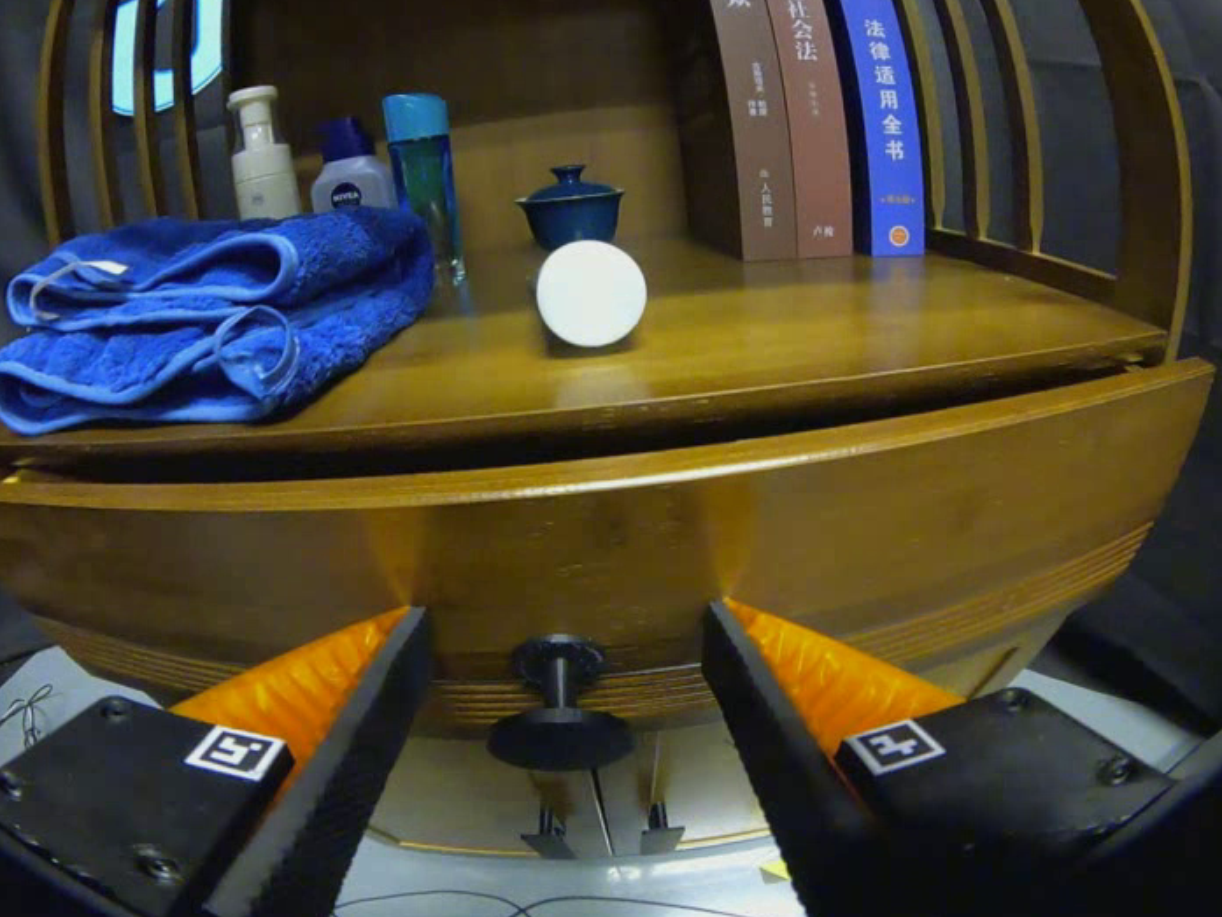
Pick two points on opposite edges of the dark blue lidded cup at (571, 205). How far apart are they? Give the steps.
Actual size: about 6.5 cm
Edge pixels: (522, 213), (621, 198)
Apparent size = sqrt((621 - 522)^2 + (213 - 198)^2) = 100 px
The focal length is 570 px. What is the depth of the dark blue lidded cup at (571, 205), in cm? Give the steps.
Depth = focal length * actual size / apparent size = 570 * 6.5 / 100 = 37.0 cm
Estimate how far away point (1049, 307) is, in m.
0.189
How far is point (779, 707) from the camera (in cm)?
8.4
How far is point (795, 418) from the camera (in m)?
0.150
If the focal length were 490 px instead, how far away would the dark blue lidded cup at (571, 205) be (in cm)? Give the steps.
Depth = focal length * actual size / apparent size = 490 * 6.5 / 100 = 31.9 cm
